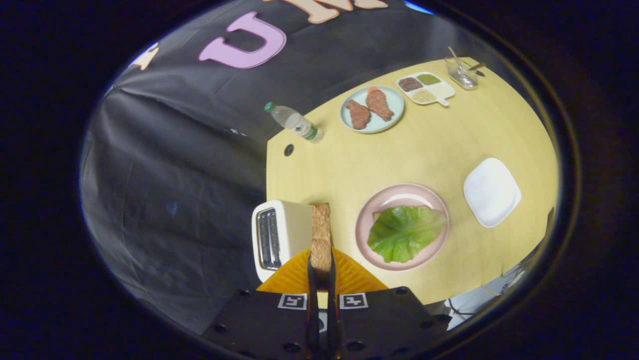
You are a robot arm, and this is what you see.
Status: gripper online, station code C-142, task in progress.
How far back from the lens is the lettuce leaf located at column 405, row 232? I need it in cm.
29.4
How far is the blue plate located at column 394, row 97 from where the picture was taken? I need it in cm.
40.3
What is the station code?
C-142
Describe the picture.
A gripper holds a slice of bread beside a white toaster on a light wooden table set with plates of food, a bottle and a sauce dish.
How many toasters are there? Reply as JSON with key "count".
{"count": 1}
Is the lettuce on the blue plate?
No, the lettuce is on a pink plate.
